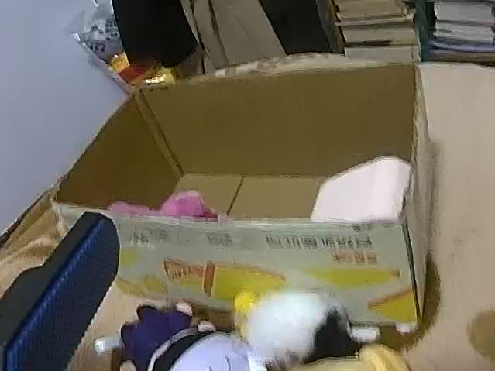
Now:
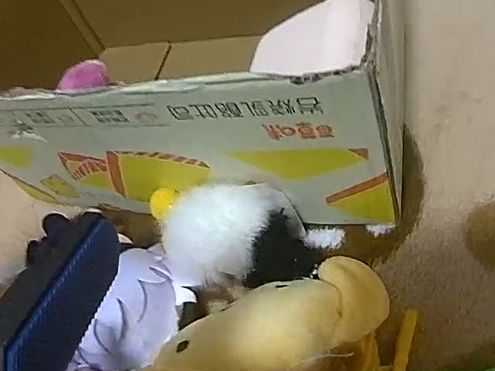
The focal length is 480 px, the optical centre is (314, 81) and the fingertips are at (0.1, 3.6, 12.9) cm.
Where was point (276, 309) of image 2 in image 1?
out of view
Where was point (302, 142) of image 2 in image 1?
[355, 264]
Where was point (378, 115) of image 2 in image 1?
[408, 250]
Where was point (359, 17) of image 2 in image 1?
[398, 179]
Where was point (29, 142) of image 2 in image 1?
[140, 249]
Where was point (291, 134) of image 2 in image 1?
[349, 259]
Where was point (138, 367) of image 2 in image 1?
out of view
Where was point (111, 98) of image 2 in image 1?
[224, 228]
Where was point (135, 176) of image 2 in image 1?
[225, 281]
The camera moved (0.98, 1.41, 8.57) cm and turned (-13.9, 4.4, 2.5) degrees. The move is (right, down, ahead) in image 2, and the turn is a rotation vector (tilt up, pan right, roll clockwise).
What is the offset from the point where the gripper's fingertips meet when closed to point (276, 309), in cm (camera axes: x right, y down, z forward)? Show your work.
Same point in image 1: out of view, so can't triangulate
Depth ≈ 15.4 cm
Right of the camera ≈ -1.3 cm
Down from the camera ≈ 8.0 cm
From the fingertips = (right, down, depth) − fingertips = (-1.3, 8.0, 15.4) − (0.1, 3.6, 12.9) = (-1.4, 4.4, 2.5) cm
If I closed now, would that point be between the fingertips? no
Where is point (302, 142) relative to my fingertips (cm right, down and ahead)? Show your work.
Same point in image 1: (355, 264)
Lens distortion: too large to triangulate
Depth ≈ 17.1 cm
Right of the camera = (x − centre x) × depth / focal length = (302 − 314) × 17.1 / 480 = -0.4 cm
Down from the camera = (y − centre y) × depth / focal length = (142 − 81) × 17.1 / 480 = 2.2 cm
From the fingertips = (right, down, depth) − fingertips = (-0.4, 2.2, 17.1) − (0.1, 3.6, 12.9) = (-0.5, -1.4, 4.2) cm
If I closed now, would that point be between the fingertips? no
